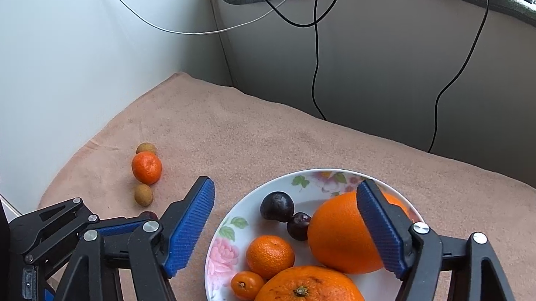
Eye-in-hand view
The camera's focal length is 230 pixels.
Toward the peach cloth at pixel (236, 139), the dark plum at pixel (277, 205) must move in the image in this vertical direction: up.
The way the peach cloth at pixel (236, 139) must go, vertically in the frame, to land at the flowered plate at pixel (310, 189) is down.
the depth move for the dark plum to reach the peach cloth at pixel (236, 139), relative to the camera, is farther
